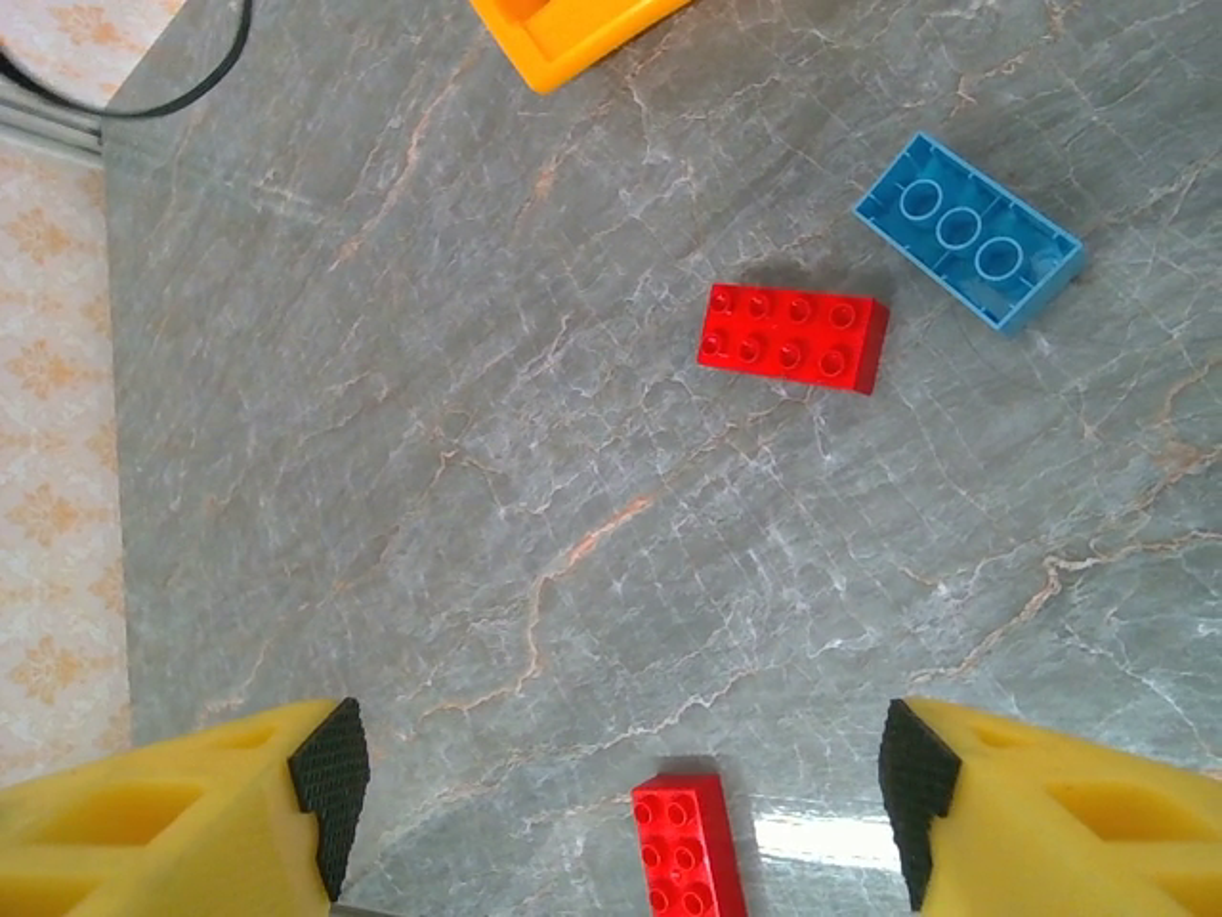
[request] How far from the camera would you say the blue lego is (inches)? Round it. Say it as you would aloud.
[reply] Nine inches.
